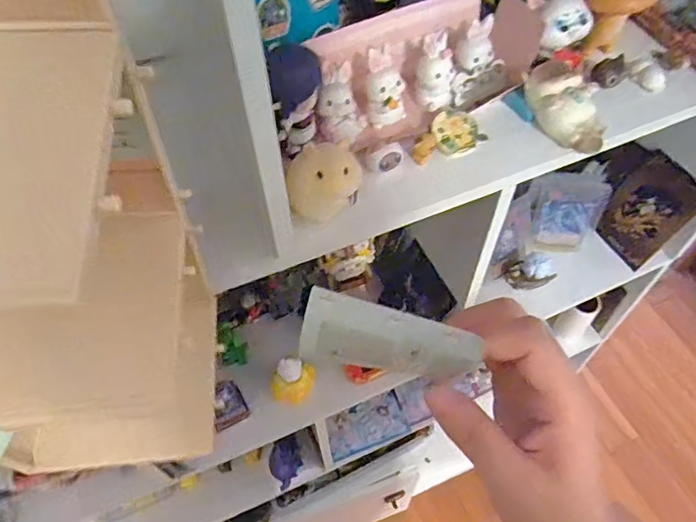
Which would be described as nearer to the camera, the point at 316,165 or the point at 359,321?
the point at 359,321

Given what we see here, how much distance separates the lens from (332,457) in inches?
29.86

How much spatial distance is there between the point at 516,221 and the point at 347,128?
35.3cm

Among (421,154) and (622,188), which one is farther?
(622,188)

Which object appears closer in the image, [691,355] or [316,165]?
[316,165]

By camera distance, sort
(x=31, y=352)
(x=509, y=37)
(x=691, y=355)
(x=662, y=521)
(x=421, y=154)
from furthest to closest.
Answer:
(x=691, y=355), (x=662, y=521), (x=509, y=37), (x=421, y=154), (x=31, y=352)

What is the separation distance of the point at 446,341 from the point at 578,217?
1.708 feet

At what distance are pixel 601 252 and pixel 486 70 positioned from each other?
399 millimetres

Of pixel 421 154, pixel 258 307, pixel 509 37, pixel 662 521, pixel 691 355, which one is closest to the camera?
pixel 421 154

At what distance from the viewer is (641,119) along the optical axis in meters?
0.43

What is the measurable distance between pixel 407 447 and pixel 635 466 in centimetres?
96.1

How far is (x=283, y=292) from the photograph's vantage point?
2.046ft

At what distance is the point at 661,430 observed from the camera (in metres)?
1.58

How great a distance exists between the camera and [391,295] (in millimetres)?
610

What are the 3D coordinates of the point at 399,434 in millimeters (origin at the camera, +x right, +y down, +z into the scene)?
(79, 267, 798)

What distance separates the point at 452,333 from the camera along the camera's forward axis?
0.679ft

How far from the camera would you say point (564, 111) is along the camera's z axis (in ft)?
1.17

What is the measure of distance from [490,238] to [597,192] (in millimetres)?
304

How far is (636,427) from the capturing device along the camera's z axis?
1.58 m

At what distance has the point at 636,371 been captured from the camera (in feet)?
5.41

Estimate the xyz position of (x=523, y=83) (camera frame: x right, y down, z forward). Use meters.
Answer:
(0.129, -0.130, 0.379)

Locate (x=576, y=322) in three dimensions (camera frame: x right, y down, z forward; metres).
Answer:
(0.402, 0.107, 0.909)

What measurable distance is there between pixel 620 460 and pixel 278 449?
131.9 cm
